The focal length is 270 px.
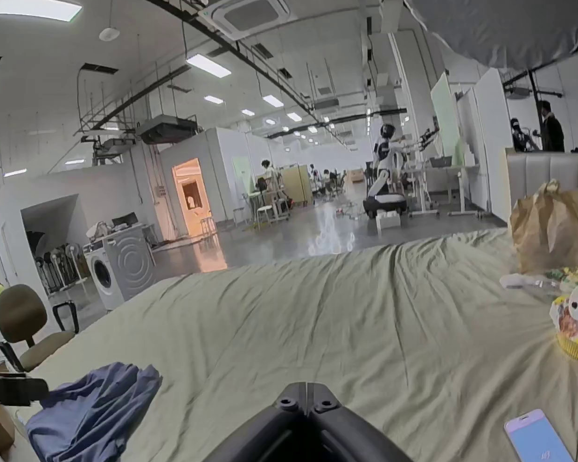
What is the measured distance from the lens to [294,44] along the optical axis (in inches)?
248.16

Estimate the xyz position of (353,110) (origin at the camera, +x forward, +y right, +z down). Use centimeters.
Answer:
(716.0, 180.9, -356.6)

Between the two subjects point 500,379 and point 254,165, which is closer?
point 500,379

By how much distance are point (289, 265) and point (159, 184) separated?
761.7 cm

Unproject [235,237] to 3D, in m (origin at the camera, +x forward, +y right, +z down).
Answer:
(5.617, -1.139, 0.113)

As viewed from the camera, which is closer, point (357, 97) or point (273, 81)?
point (273, 81)

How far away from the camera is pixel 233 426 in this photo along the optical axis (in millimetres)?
350

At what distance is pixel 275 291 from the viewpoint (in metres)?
0.894

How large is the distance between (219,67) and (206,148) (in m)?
3.183

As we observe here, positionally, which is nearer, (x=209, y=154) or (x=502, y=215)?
(x=502, y=215)

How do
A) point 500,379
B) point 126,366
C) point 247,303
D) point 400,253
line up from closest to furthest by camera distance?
1. point 500,379
2. point 126,366
3. point 247,303
4. point 400,253

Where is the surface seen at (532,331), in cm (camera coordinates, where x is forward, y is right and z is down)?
(35.3, 49.3, 18.2)

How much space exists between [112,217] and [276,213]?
186.14 inches

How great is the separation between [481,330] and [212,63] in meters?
5.240

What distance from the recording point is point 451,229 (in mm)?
2759

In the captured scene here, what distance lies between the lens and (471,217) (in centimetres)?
310.8

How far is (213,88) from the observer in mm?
6973

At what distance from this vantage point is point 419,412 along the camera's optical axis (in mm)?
296

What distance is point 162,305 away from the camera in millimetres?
1018

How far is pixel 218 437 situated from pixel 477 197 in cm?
424.0

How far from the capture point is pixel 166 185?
24.984 ft

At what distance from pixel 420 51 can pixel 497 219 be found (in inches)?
177.20

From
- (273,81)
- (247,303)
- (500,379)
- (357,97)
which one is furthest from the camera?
(357,97)
